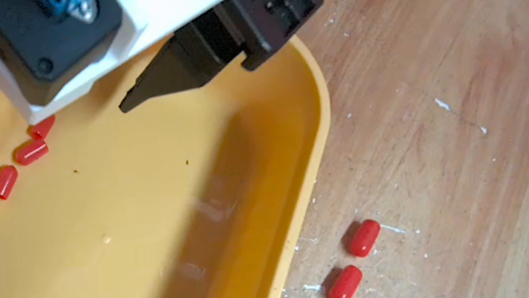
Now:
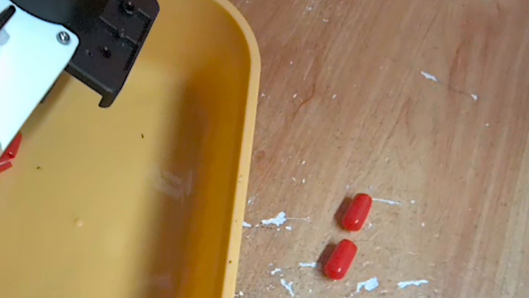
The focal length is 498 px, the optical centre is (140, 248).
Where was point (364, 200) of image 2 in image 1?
[372, 225]
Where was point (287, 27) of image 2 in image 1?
[307, 38]
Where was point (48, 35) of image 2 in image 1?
moved
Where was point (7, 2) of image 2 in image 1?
moved
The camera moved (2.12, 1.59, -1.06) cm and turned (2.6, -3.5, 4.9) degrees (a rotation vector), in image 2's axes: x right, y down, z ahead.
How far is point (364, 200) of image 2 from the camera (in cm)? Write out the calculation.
Match in image 1: (372, 225)
Lens distortion: small
With the camera's turn undone = (372, 225) rotated by (-2.6, 3.5, -4.9) degrees = (408, 226)
Shift in x = 408 - 364 = 44 px
Pixels from centre = 408 - 140 = 268 px
Depth = (focal length * move right - pixels from centre * move ahead) / shift = (498 * 2.12 - 268 * (-1.06)) / 44 = (1055.76 - (-284.08)) / 44 = 1339.84 / 44 = 30.5 cm
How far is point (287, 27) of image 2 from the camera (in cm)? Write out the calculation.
Match in image 1: (307, 38)
Lens distortion: small, but non-square pixels can throw off triangulation
Depth: about 35.5 cm
